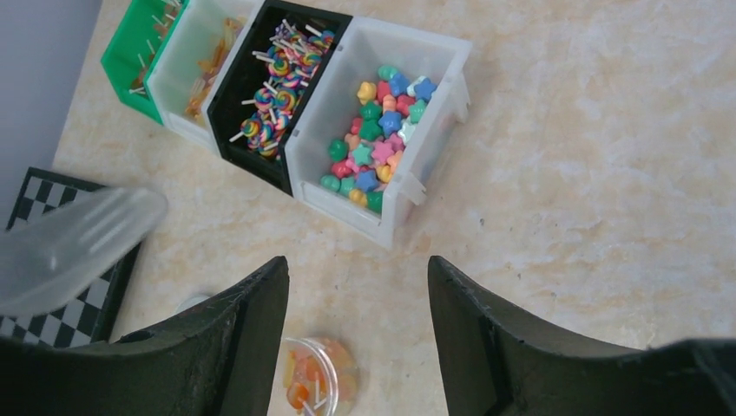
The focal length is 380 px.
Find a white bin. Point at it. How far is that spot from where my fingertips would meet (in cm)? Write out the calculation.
Where the fingertips would meet: at (358, 262), depth ≈ 14.9 cm
White bin: at (379, 43), depth ≈ 35.4 cm
Forward = object depth − fingertip depth = 35.4 − 14.9 = 20.5 cm
Right of the fingertips ≈ 1.5 cm
Down from the fingertips ≈ -17.8 cm
Straight-line distance = √(forward² + right² + down²) = √(20.5² + 1.5² + (-17.8)²) = 27.2 cm
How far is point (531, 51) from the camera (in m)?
0.357
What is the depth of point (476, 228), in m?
0.341
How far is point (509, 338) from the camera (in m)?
0.071
